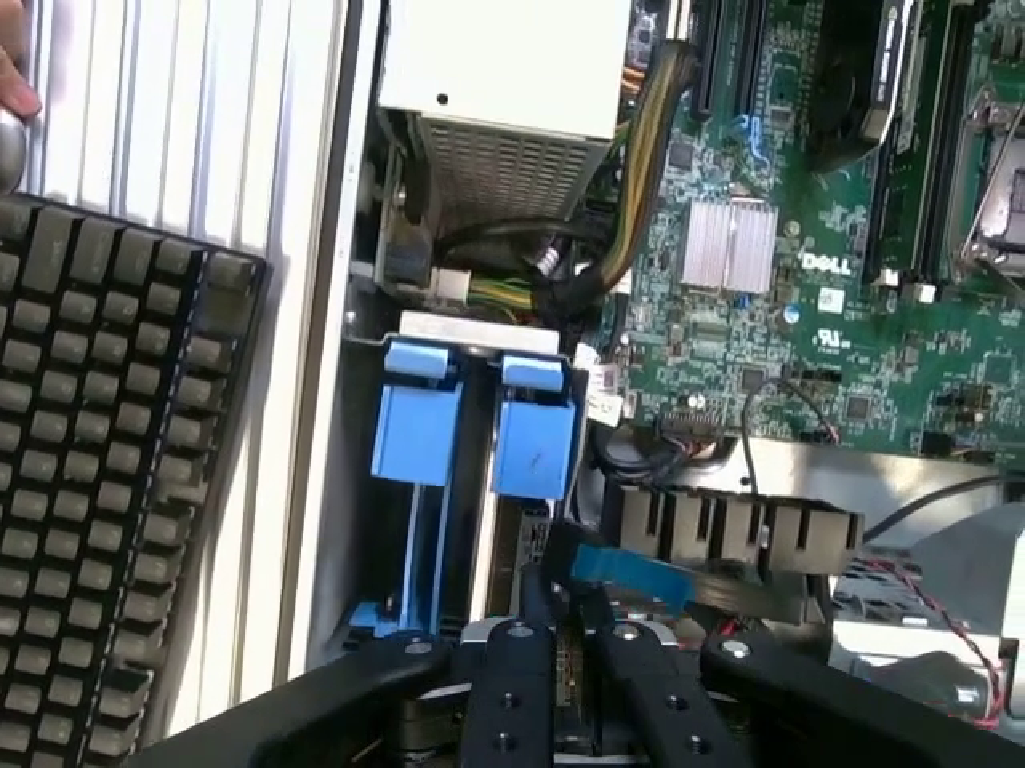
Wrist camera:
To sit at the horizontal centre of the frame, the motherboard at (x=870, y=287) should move left.
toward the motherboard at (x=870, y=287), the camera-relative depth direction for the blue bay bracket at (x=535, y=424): farther
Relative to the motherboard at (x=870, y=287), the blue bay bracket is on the left in the image.
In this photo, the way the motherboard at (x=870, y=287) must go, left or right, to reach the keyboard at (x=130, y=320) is left.
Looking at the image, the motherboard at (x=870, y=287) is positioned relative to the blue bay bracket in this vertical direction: up.
